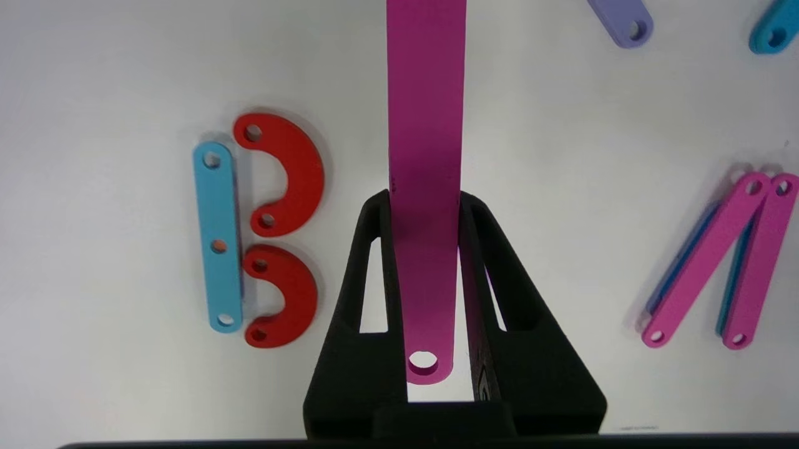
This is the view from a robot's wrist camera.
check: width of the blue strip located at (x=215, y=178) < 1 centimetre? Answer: No
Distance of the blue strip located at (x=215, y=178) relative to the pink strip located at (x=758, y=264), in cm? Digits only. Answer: 34.3
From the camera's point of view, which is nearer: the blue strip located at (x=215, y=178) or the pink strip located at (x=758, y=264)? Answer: blue strip
